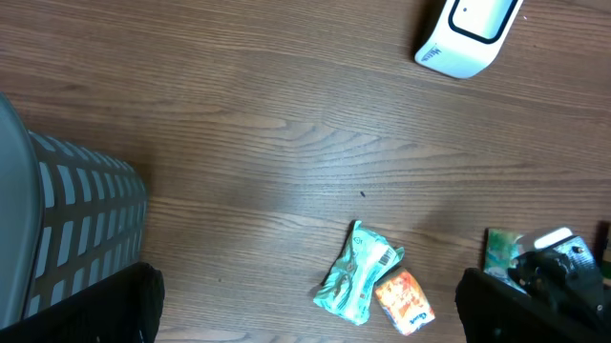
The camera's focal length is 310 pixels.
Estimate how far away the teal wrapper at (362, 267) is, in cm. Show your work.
Real size: about 11.2 cm
Opposite edges: (336, 314), (380, 236)
Size in pixels = sqrt((380 - 336)^2 + (314 - 236)^2) = 90 px
Distance = focal length * real size / size in pixels = 310 * 11.2 / 90 = 38.6 cm
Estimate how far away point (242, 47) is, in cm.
40.5
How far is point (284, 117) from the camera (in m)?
0.41
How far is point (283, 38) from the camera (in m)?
0.41
